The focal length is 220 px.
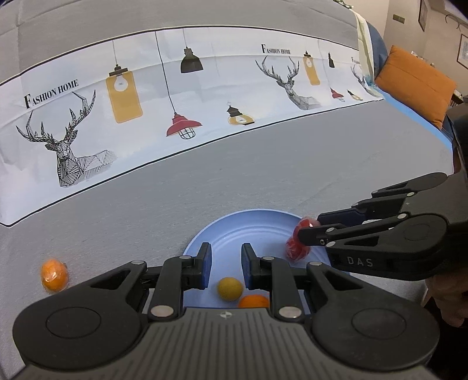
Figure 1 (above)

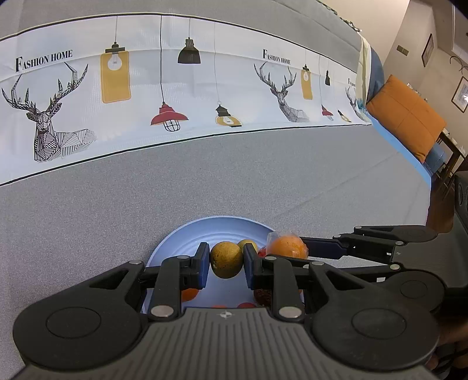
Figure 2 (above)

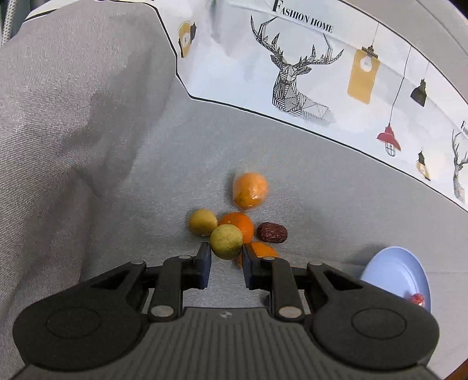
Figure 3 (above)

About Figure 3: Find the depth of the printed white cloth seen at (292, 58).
I'd estimate 13.5 inches.
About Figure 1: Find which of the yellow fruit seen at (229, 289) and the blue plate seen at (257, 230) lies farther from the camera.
The blue plate is deeper.
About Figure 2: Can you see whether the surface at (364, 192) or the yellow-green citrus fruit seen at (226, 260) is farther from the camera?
I think the surface at (364, 192).
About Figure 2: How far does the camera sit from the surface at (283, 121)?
Somewhere near 22.6 inches.
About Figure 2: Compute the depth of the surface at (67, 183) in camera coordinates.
Estimated at 10.1 inches.
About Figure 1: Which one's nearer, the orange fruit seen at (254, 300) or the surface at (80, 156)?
The orange fruit seen at (254, 300), I think.
